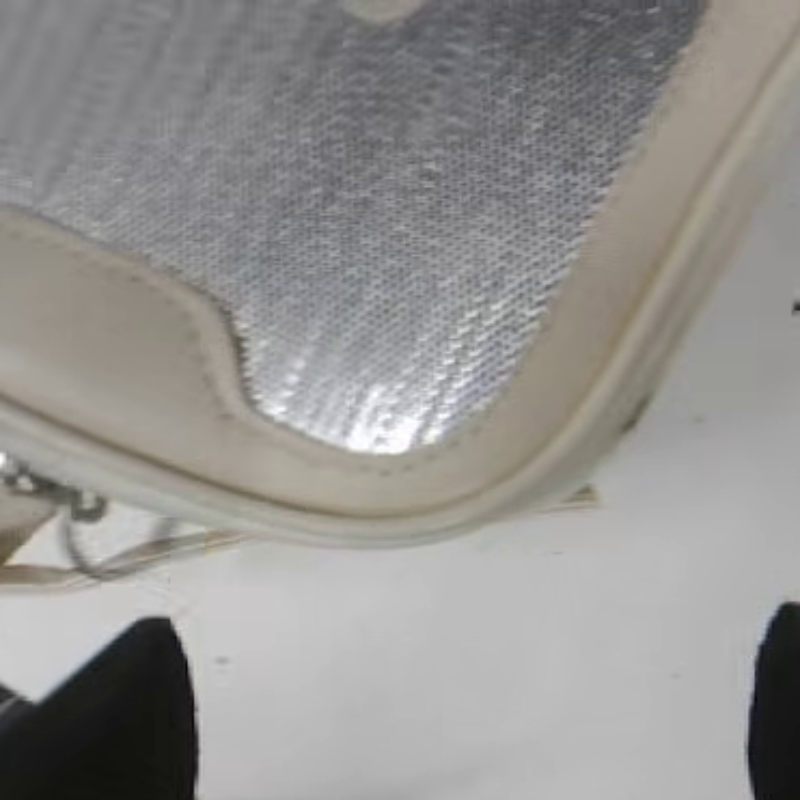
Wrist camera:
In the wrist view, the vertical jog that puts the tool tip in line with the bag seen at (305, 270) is 3.7cm up.
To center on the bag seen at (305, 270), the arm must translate left.
